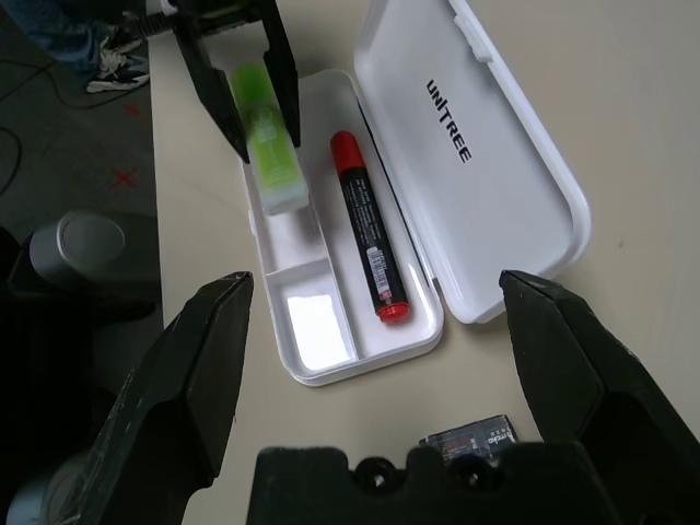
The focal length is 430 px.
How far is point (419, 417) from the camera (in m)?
0.208
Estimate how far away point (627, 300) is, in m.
0.214
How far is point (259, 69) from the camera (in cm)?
25.1
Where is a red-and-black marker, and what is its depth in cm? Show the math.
Position in the image: (385, 283)
Edges: (354, 231), (382, 222)
Size in pixels = √((382 − 354)² + (231 − 222)²) = 29 px
Physical size ≈ 1.6 cm
Distance from the camera = focal length × physical size ÷ size in pixels = 430 × 1.6 ÷ 29 = 23.7 cm
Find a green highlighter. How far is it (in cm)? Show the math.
Position in the image: (282, 188)
Edges: (248, 143), (287, 132)
Size in pixels = √((287 − 248)² + (143 − 132)²) = 41 px
Physical size ≈ 2.2 cm
Distance from the camera = focal length × physical size ÷ size in pixels = 430 × 2.2 ÷ 41 = 23.1 cm
